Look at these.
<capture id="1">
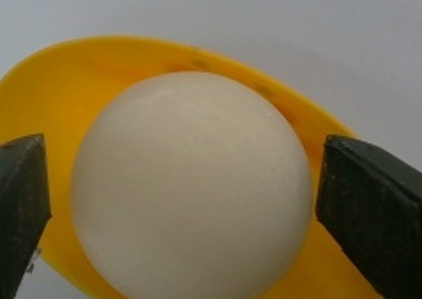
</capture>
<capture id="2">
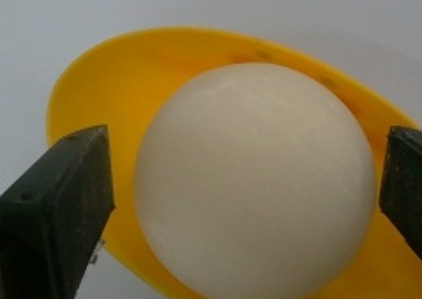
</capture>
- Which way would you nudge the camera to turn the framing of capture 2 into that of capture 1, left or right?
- Right
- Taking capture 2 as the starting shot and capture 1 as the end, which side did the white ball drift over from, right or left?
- Right
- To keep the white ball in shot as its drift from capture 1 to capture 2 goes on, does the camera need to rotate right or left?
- Right
